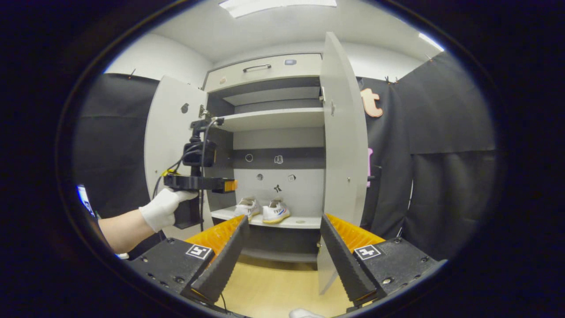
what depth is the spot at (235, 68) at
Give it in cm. 46.2
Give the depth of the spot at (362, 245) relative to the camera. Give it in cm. 7.5
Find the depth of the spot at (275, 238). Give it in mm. 631
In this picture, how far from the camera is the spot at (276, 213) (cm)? 48.8
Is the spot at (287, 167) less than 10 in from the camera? No
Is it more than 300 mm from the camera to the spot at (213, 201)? Yes
